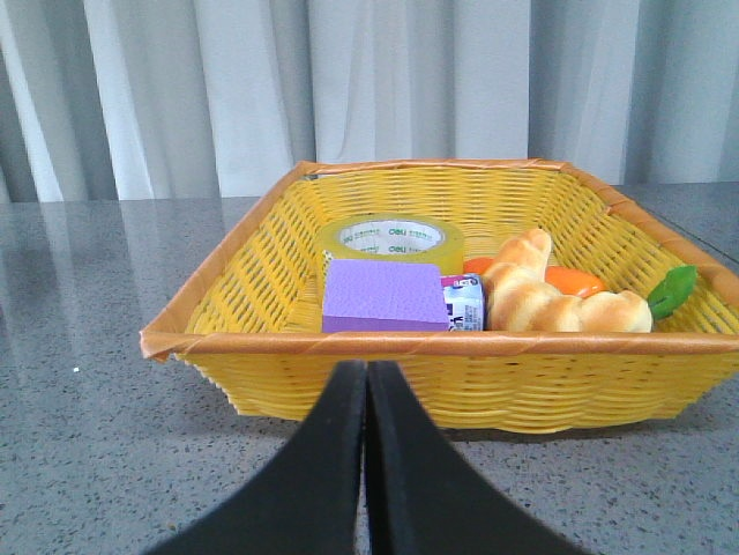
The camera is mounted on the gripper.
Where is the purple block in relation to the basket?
The purple block is inside the basket.

In terms of depth, which comes first from the camera: the purple block near [381, 295] or the point at [208, 132]?
The purple block near [381, 295]

need distance the purple block near [381, 295] to the point near [463, 302]
Report lengths in centimetres.
6.3 cm

Is it the tape near [388, 239] or the point near [463, 302] that's closer to the camera?
The point near [463, 302]

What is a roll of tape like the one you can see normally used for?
It is normally used for sticking things together or sealing packages.

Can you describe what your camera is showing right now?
A yellow basket with a brown rim sits on a speckled grey surface in front of a pale curtain, holding a roll of tape, a purple block, a pale bread-shaped item and a few other small things.

If you stretched a string from the point at [5, 121] straight to the yellow basket near [463, 382], how long would it be in centimetres?
71.0 cm

